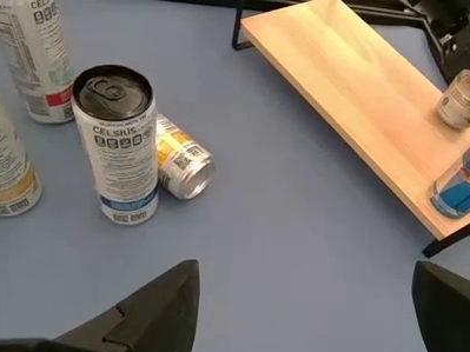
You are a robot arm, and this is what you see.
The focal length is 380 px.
### What's the depth to the silver can @ (185, 159) in cm? Reply in plain English.
37.3 cm, roughly.

### Can you confirm the jaws are lined up with the silver can @ (185, 159) to within 4.6 cm?
no

### How long is a straight line from the fingertips to the white can @ (26, 21) in cm? Reply in plain English.
Roughly 34.9 cm.

